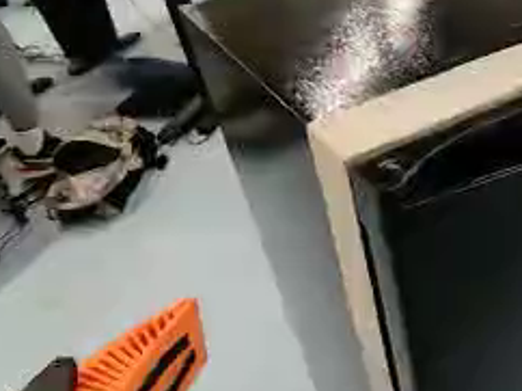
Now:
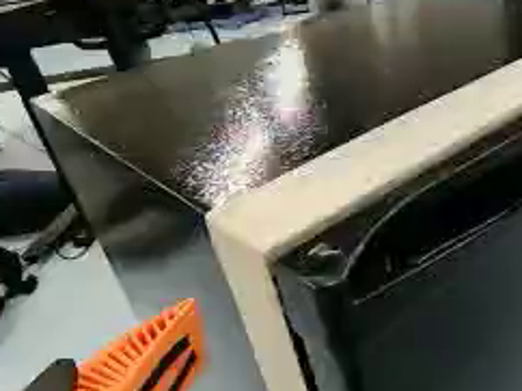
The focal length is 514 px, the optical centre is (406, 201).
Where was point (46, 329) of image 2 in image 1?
[173, 200]
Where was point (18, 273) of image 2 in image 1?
[153, 150]
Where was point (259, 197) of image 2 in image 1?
[350, 115]
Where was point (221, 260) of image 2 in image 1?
[314, 160]
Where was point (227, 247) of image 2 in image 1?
[320, 151]
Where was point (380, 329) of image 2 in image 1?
[429, 229]
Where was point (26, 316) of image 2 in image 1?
[159, 187]
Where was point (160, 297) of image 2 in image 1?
[266, 182]
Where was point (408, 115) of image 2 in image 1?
[488, 57]
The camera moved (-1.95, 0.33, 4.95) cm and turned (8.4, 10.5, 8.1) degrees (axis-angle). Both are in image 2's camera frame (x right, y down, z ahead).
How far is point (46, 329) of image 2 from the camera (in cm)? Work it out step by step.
In image 1: (173, 200)
Lens distortion: small
Without the rotation = (173, 200) rotated by (-8.4, -10.5, -8.1) degrees = (51, 325)
Shift in x = 51 − 46 = 5 px, too small to triangulate
Estimated depth ≈ 143.7 cm
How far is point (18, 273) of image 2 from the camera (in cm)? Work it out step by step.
In image 1: (153, 150)
Lens distortion: small
Without the rotation = (153, 150) rotated by (-8.4, -10.5, -8.1) degrees = (23, 272)
Shift in x = 23 − 18 = 5 px, too small to triangulate
Estimated depth ≈ 163.3 cm
